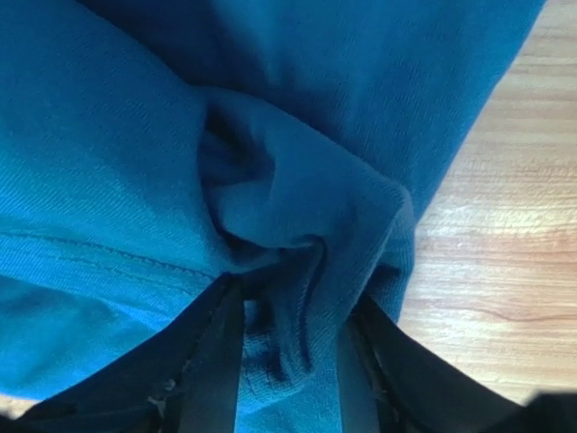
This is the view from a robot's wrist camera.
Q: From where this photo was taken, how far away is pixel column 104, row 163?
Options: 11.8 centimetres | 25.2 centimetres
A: 11.8 centimetres
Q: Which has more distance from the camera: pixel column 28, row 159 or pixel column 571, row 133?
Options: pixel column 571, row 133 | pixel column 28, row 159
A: pixel column 571, row 133
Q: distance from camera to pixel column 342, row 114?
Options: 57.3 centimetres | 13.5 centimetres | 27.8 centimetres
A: 13.5 centimetres
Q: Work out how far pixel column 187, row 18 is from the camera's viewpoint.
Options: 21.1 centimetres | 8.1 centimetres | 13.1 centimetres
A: 13.1 centimetres
